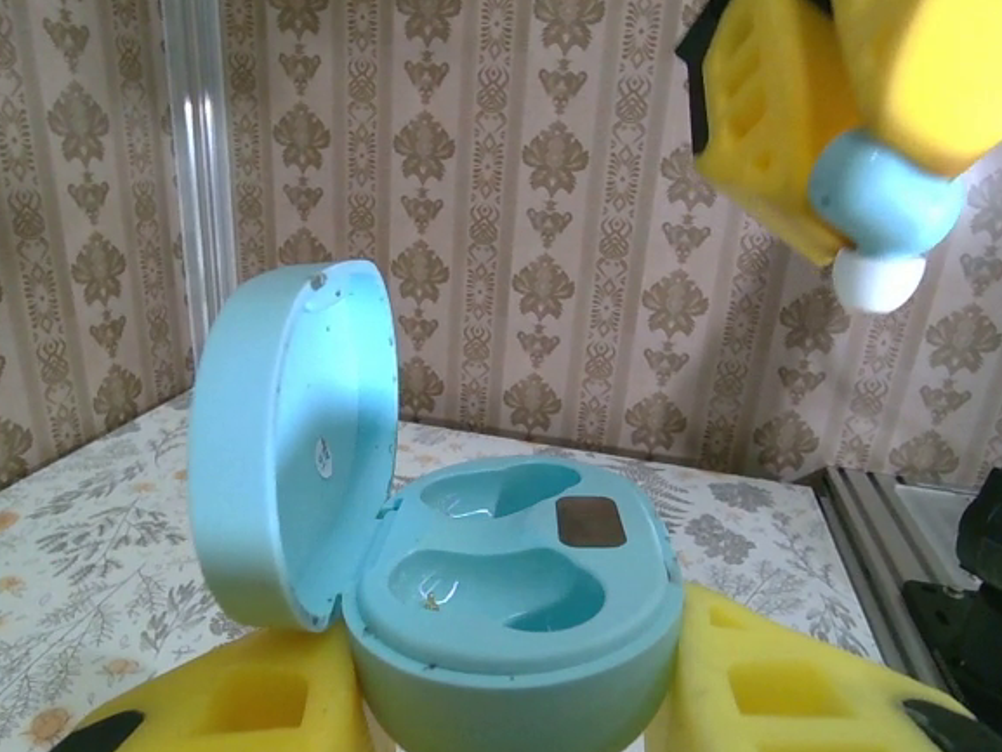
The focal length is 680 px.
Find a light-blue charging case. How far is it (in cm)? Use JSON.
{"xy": [507, 591], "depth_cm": 8.1}
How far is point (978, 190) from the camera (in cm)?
61.9
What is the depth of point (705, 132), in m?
0.135
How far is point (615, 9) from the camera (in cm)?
63.8
